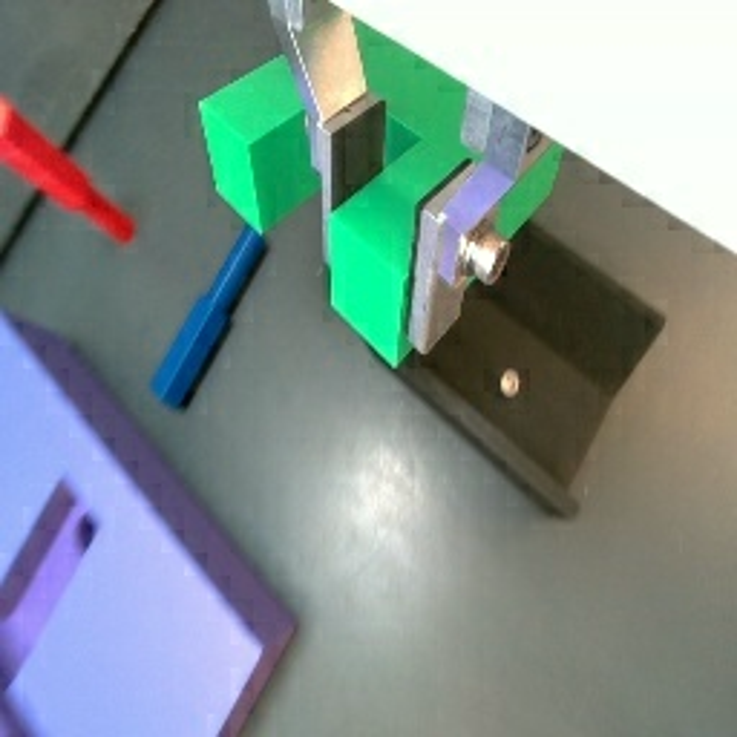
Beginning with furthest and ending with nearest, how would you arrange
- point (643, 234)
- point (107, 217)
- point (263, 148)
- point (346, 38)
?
point (107, 217) > point (643, 234) > point (263, 148) > point (346, 38)

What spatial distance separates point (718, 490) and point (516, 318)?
0.391 feet

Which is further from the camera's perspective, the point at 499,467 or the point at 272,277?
the point at 272,277

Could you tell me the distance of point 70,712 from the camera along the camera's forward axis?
220mm

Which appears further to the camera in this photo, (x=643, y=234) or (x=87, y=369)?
(x=87, y=369)

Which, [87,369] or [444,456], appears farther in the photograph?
[87,369]

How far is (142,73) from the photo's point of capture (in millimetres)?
347

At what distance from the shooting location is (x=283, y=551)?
267mm

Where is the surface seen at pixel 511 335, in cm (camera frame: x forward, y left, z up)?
(25.4, -8.5, 1.5)

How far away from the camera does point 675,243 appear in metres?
0.250

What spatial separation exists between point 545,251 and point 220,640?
0.704ft

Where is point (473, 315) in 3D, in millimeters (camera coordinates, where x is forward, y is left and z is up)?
(260, -66, 24)

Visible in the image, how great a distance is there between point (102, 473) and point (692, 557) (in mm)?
306

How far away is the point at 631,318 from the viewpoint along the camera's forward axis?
217mm

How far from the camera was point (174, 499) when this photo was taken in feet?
0.840

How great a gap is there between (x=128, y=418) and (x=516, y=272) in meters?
0.251

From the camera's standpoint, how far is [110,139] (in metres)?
0.343

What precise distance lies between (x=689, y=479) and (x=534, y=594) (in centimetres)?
9.1

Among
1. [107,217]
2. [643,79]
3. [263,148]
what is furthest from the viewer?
[107,217]

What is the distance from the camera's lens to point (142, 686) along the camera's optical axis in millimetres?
215

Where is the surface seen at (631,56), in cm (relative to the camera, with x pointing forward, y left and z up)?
(6.0, -3.7, 3.2)

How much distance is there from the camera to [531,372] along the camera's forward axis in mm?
249

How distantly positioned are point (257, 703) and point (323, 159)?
228mm
